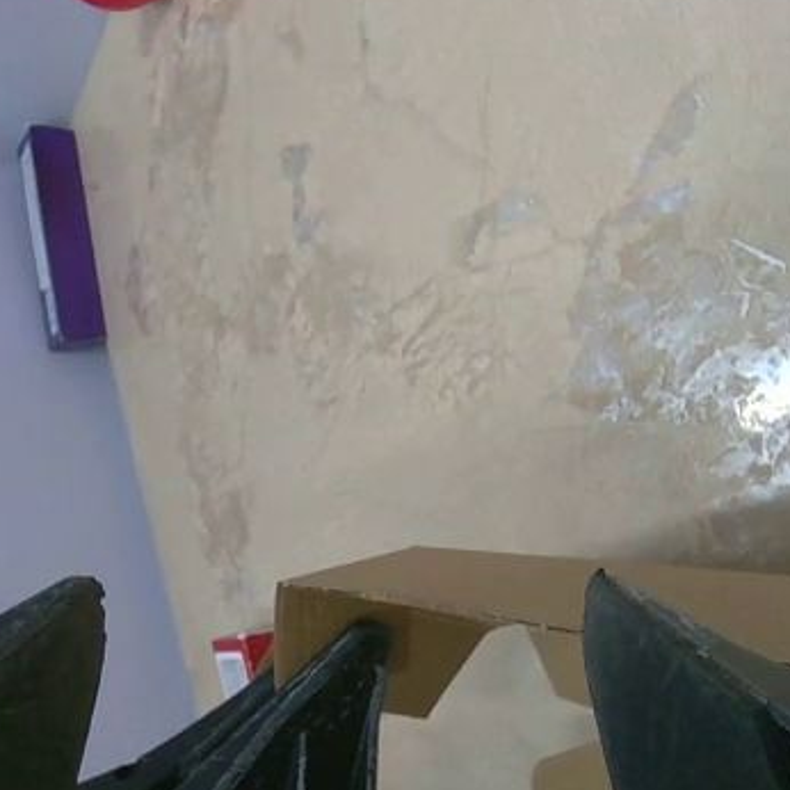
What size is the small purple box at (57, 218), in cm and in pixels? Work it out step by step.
Physical span ≈ 19.1 cm
Opposite edges: (43, 126), (78, 345)
Span in the image = √((78 - 43)² + (345 - 126)²) = 222 px
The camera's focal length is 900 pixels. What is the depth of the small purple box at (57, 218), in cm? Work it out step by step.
Depth = focal length × physical span / span in the image = 900 × 19.1 / 222 = 77.4 cm
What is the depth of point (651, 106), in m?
0.298
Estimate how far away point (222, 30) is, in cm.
53.4
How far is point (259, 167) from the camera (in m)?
0.521
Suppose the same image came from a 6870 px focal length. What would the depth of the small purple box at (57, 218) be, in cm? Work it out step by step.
Depth = focal length × physical span / span in the image = 6870 × 19.1 / 222 = 591.1 cm
